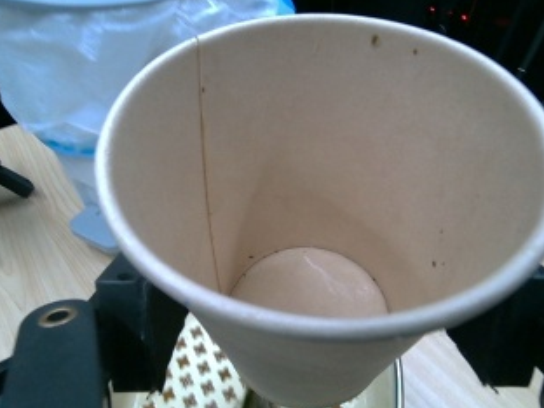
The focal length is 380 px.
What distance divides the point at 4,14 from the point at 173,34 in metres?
0.10

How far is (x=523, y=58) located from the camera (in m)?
1.76

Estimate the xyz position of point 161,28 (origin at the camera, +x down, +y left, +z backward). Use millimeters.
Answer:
(-107, 68, -232)

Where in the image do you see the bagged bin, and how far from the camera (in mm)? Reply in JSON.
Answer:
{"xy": [105, 56], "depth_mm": 231}

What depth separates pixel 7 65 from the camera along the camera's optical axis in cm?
26.4

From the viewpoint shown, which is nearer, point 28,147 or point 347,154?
point 347,154

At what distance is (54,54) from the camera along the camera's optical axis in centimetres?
23.8

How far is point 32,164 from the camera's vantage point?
48.7cm

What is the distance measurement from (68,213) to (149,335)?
41.5 cm

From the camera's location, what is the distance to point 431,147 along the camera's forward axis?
0.288 ft

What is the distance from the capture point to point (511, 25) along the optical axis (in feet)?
4.36

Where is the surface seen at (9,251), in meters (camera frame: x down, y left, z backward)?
(0.050, 0.271, -0.391)

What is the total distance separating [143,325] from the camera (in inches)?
2.73

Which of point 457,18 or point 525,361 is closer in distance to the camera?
point 525,361

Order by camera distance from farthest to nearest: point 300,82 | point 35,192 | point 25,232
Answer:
1. point 35,192
2. point 25,232
3. point 300,82

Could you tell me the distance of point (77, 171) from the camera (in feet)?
1.13

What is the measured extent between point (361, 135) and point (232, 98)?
36 mm

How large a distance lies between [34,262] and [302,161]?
37.0 cm
